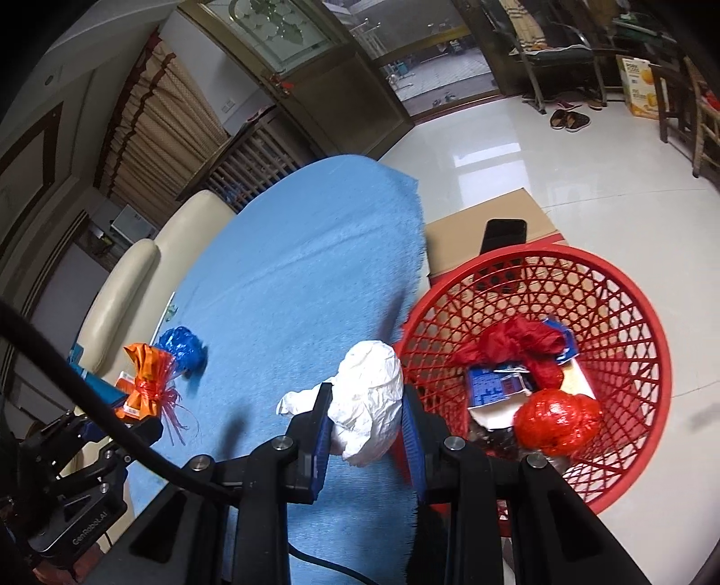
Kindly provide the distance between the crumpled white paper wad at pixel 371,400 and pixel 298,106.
194 cm

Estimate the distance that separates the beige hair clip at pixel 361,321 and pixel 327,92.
I can't answer that: there isn't a beige hair clip in the photo.

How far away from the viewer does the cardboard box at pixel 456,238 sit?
44 cm

